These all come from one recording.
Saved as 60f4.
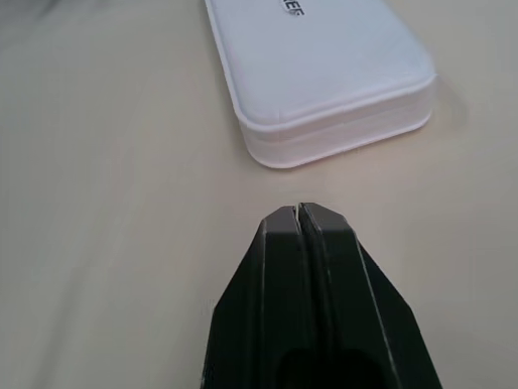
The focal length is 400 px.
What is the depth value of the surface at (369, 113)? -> 14.1 centimetres.
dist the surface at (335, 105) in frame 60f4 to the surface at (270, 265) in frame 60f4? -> 8.3 centimetres.
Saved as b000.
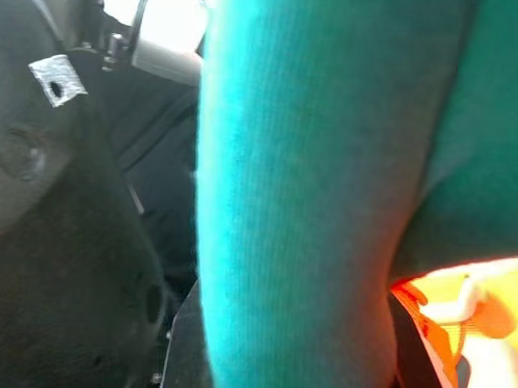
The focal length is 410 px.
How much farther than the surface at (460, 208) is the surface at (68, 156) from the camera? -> 15.6 centimetres.
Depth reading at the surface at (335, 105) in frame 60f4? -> 13.5 centimetres.
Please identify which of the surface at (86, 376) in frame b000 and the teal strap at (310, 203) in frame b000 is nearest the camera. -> The teal strap at (310, 203) in frame b000.
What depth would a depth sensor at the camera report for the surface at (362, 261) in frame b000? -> 6.6 centimetres.
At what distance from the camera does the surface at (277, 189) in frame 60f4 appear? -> 15.2 centimetres.
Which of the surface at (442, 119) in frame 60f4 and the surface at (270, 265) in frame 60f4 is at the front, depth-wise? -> The surface at (270, 265) in frame 60f4.
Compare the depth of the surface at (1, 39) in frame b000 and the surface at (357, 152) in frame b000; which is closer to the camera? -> The surface at (357, 152) in frame b000.
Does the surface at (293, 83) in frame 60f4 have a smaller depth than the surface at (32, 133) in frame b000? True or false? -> True.
